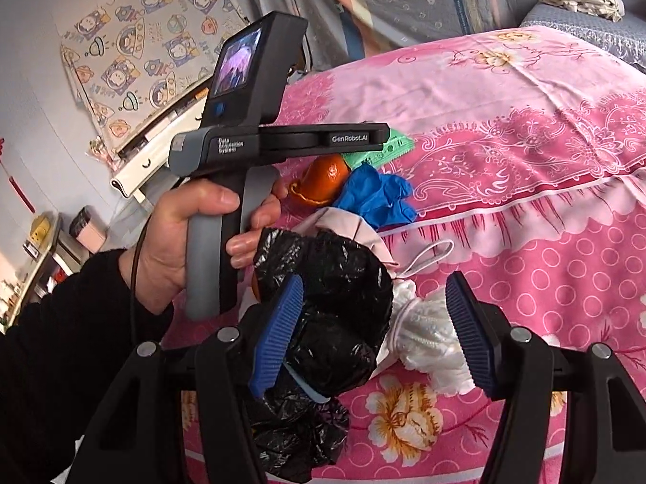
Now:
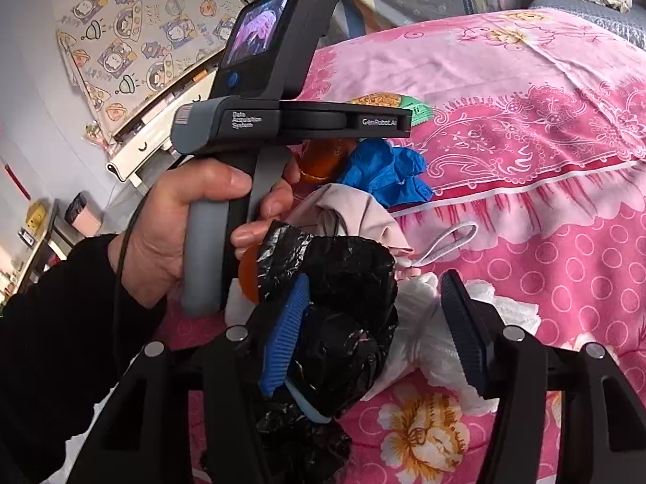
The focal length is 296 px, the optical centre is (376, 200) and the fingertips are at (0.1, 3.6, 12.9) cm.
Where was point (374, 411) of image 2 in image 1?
[363, 398]
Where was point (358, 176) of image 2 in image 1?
[351, 200]
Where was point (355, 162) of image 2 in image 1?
[349, 188]
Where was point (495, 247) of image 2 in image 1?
[469, 261]
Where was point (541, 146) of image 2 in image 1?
[518, 168]
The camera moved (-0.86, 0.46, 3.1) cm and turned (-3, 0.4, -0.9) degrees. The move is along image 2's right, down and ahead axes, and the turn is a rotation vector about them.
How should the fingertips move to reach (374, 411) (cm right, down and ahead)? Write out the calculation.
In image 1: (363, 398)
Lens distortion: noticeable, but triangulation still works here
With the camera's turn undone = (363, 398) rotated by (3, -0.4, 0.9) degrees = (358, 376)
Shift in y = 376 - 411 = -35 px
Pixels from centre = 376 - 200 = 176 px
Depth = (focal length * move down - pixels from centre * move ahead) / shift = (296 * 0.46 - 176 * 3.1) / (-35) = (136.16 - 545.6) / (-35) = -409.44 / (-35) = 11.7 cm
Right of the camera ~ -0.1 cm
Down from the camera ~ 10.3 cm
Offset = (right, down, depth) - fingertips = (-0.1, 10.3, 11.7) - (0.1, 3.6, 12.9) = (-0.2, 6.7, -1.2) cm
Would closing now pinch that exact spot? no
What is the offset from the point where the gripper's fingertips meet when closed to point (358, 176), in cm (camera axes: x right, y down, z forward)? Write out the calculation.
In image 1: (351, 200)
Lens distortion: small
With the camera's turn undone = (351, 200) rotated by (3, -0.4, 0.9) degrees = (349, 184)
Shift in x = 349 - 358 = -9 px, too small to triangulate
Depth by eye ~ 20.3 cm
Right of the camera = (x - centre x) * depth / focal length = (358 - 376) * 20.3 / 296 = -1.2 cm
Down from the camera = (y - centre y) * depth / focal length = (176 - 200) * 20.3 / 296 = -1.6 cm
Offset = (right, down, depth) - fingertips = (-1.2, -1.6, 20.3) - (0.1, 3.6, 12.9) = (-1.3, -5.2, 7.4) cm
Would closing now pinch that exact spot? no
